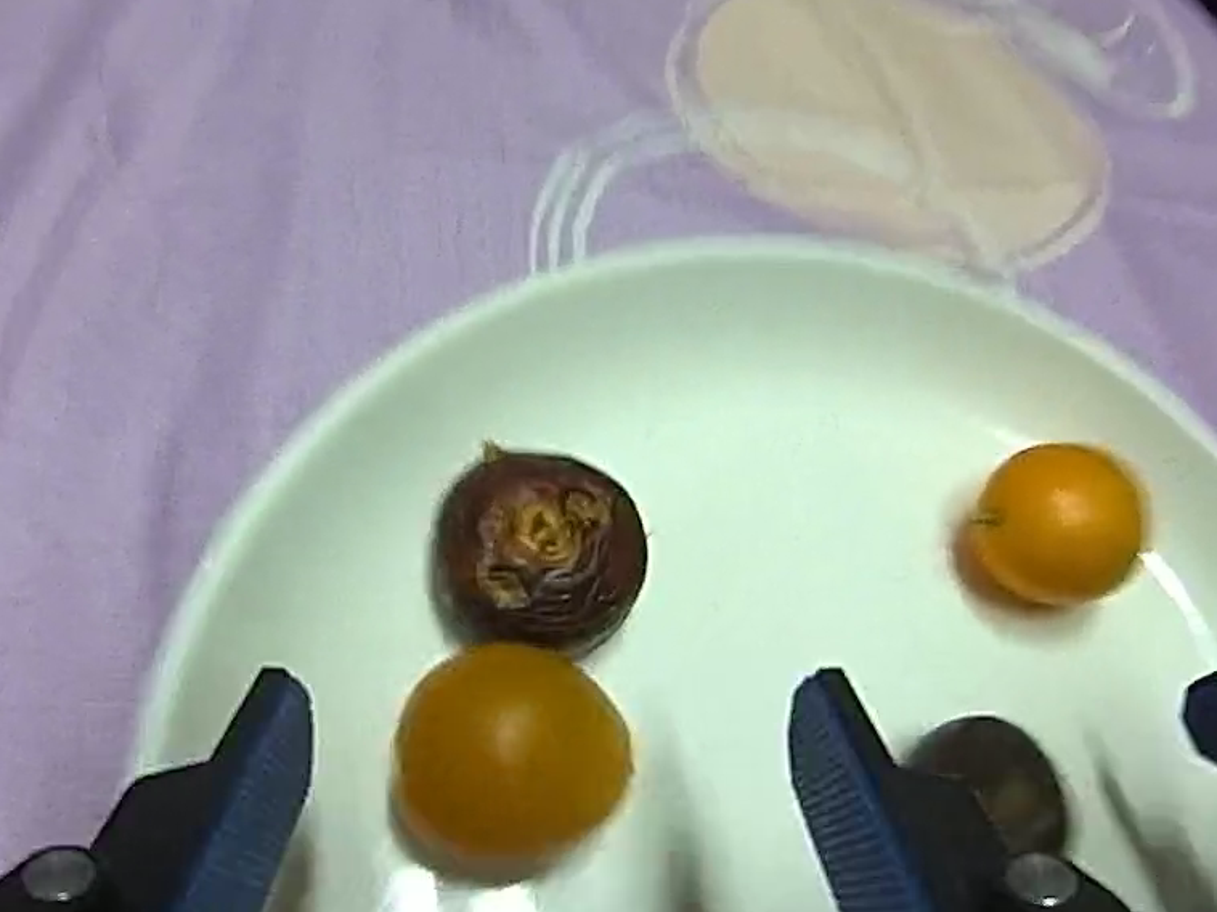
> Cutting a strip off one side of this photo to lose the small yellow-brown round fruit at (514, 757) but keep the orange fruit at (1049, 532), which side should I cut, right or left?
left
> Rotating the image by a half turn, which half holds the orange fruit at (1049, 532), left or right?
left
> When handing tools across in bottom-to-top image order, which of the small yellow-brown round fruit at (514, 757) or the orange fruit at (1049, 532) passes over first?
the small yellow-brown round fruit
